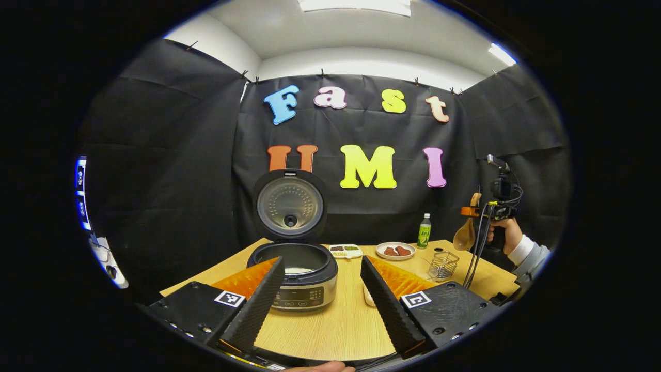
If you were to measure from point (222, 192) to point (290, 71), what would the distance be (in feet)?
4.147

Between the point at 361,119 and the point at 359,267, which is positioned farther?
the point at 361,119

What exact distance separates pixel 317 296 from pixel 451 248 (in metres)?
0.740

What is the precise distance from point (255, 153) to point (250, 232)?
574 millimetres

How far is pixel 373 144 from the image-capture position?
3.053 ft

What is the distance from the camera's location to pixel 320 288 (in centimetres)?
27.8

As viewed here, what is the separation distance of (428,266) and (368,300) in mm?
345

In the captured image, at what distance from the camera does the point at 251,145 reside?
947 millimetres

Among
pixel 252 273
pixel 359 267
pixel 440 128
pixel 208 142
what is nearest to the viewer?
pixel 252 273

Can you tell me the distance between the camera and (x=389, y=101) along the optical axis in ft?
3.086

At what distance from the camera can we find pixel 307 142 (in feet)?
3.114

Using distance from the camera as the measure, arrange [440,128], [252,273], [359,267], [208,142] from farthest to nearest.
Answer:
[440,128] > [208,142] > [359,267] > [252,273]

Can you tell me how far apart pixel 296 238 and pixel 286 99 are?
1.025m

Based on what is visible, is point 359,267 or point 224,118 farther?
point 224,118

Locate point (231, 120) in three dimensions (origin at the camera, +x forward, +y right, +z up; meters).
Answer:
(0.873, -0.651, 0.505)

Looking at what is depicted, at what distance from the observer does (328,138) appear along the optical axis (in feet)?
3.100

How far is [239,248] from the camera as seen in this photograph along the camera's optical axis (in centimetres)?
88.5

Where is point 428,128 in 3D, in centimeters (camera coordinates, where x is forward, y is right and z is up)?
(90.1, 67.0, 44.8)

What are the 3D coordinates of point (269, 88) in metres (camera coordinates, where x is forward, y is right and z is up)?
(0.995, -0.460, 0.873)

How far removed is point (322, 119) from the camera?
954 mm

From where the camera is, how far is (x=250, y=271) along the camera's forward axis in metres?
0.107

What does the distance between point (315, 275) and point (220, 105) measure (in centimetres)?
115.5

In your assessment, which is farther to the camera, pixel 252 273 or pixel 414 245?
pixel 414 245
